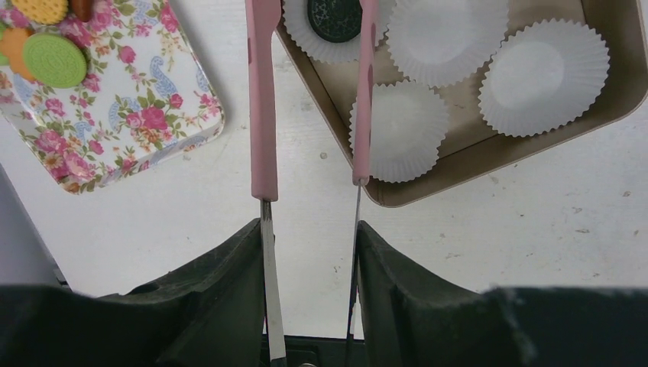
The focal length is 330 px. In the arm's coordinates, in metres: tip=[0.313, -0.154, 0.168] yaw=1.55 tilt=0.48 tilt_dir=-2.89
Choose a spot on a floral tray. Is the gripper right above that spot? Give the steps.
Floral tray: at (153, 115)
Where the gripper would land: (342, 134)
Offset right in the image ≈ -0.178 m
Offset up in the image ≈ 0.011 m
Image right, in the arm's axes = (cos(yaw), sin(yaw)) = (cos(1.55), sin(1.55)) = (0.021, 1.000)
Image up, in the arm's axes = (-sin(yaw), cos(yaw)) = (-1.000, 0.021)
Move = offset right × image right + offset up × image up = -0.178 × (0.021, 1.000) + 0.011 × (-1.000, 0.021) = (-0.015, -0.178) m
Target = tip + move = (0.313, -0.154) + (-0.015, -0.178) = (0.298, -0.332) m
Distance to move = √((-0.015)² + (-0.178)²) = 0.179 m
Lined up (within 0.02 m)? 0.179 ≥ 0.02, so no
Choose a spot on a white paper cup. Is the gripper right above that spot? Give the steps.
White paper cup: at (302, 37)
Where the gripper would land: (342, 134)
Offset right in the image ≈ -0.030 m
Offset up in the image ≈ 0.077 m
Image right, in the arm's axes = (cos(yaw), sin(yaw)) = (cos(1.55), sin(1.55)) = (0.021, 1.000)
Image up, in the arm's axes = (-sin(yaw), cos(yaw)) = (-1.000, 0.021)
Move = offset right × image right + offset up × image up = -0.030 × (0.021, 1.000) + 0.077 × (-1.000, 0.021) = (-0.078, -0.028) m
Target = tip + move = (0.313, -0.154) + (-0.078, -0.028) = (0.235, -0.182) m
Distance to move = √((-0.078)² + (-0.028)²) = 0.083 m
Lined up (within 0.02 m)? 0.083 ≥ 0.02, so no
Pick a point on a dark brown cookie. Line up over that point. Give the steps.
Dark brown cookie: at (333, 17)
Where the gripper would land: (342, 134)
Offset right in the image ≈ -0.008 m
Offset up in the image ≈ 0.091 m
Image right, in the arm's axes = (cos(yaw), sin(yaw)) = (cos(1.55), sin(1.55)) = (0.021, 1.000)
Image up, in the arm's axes = (-sin(yaw), cos(yaw)) = (-1.000, 0.021)
Move = offset right × image right + offset up × image up = -0.008 × (0.021, 1.000) + 0.091 × (-1.000, 0.021) = (-0.091, -0.006) m
Target = tip + move = (0.313, -0.154) + (-0.091, -0.006) = (0.222, -0.160) m
Distance to move = √((-0.091)² + (-0.006)²) = 0.091 m
Lined up already (within 0.02 m)? 0.091 ≥ 0.02, so no
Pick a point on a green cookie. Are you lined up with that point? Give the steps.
Green cookie: at (53, 60)
Where the gripper would land: (342, 134)
Offset right in the image ≈ -0.248 m
Offset up in the image ≈ 0.060 m
Image right, in the arm's axes = (cos(yaw), sin(yaw)) = (cos(1.55), sin(1.55)) = (0.021, 1.000)
Image up, in the arm's axes = (-sin(yaw), cos(yaw)) = (-1.000, 0.021)
Move = offset right × image right + offset up × image up = -0.248 × (0.021, 1.000) + 0.060 × (-1.000, 0.021) = (-0.065, -0.247) m
Target = tip + move = (0.313, -0.154) + (-0.065, -0.247) = (0.248, -0.401) m
Distance to move = √((-0.065)² + (-0.247)²) = 0.255 m
Lined up (within 0.02 m)? 0.255 ≥ 0.02, so no
